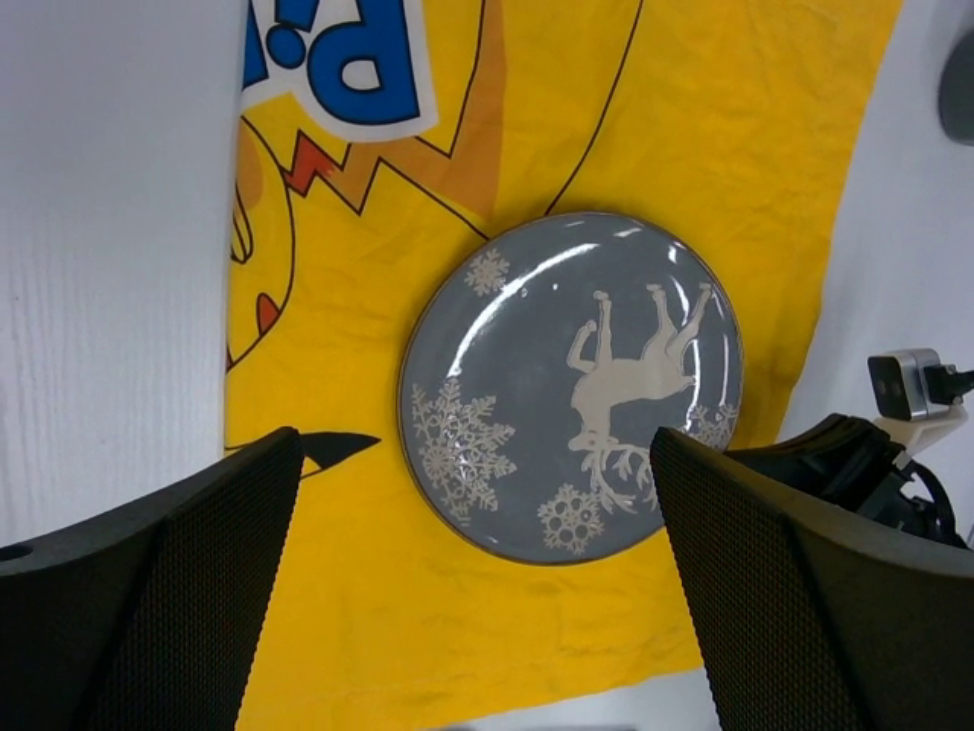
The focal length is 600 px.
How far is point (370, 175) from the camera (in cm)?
29.3
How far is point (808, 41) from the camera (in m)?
0.37
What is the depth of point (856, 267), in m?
0.44
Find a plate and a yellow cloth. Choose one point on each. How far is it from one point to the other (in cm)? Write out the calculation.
Plate: pixel (583, 335), depth ~ 36.0 cm
Yellow cloth: pixel (719, 107), depth ~ 35.4 cm
Offset in the image plane ~ 15.8 cm
Depth offset = 36.0 - 35.4 = 0.6 cm
Distance = sqrt(offset in the image plane**2 + depth offset**2) = sqrt(15.8**2 + 0.6**2) = 15.8 cm
